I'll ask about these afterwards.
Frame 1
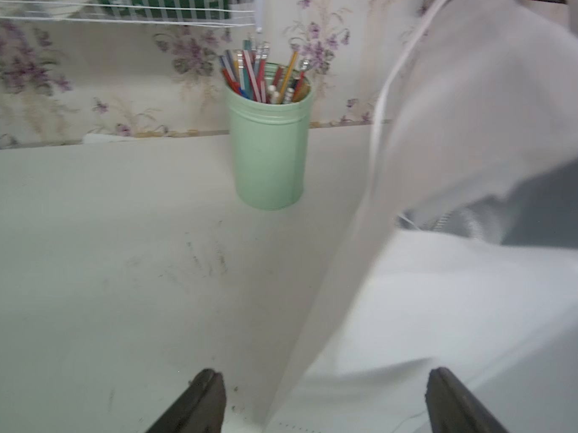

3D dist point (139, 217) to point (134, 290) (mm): 103
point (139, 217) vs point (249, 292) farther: point (139, 217)
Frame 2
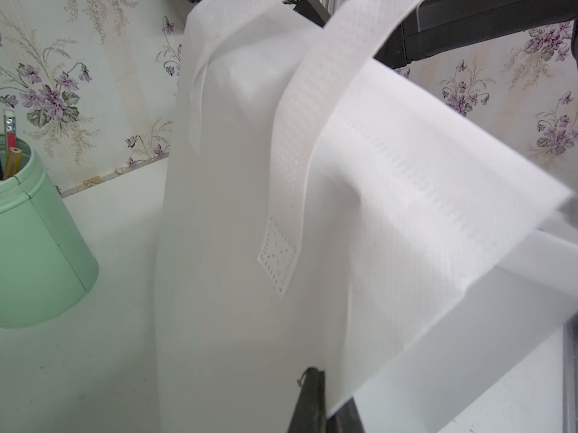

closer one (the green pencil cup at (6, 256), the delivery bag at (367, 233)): delivery bag
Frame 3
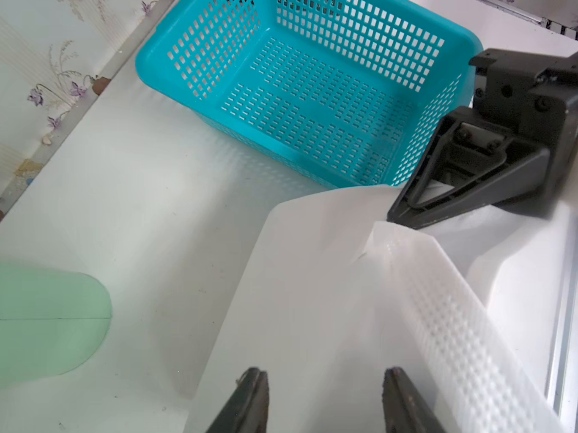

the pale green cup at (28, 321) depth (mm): 263
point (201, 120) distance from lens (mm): 438
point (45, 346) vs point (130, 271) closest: point (45, 346)
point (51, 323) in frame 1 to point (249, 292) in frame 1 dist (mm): 191
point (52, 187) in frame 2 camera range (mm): 318
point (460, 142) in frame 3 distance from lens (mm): 165
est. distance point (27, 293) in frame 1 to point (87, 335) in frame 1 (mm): 86
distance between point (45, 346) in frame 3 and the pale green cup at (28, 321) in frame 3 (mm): 33
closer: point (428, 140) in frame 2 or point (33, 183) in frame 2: point (428, 140) in frame 2
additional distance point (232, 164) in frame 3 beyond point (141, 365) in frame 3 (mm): 68
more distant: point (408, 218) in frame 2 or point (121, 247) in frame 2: point (121, 247) in frame 2
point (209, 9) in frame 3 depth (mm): 386
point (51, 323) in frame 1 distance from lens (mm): 321
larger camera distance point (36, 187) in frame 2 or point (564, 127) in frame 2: point (564, 127) in frame 2
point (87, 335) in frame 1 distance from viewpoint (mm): 313
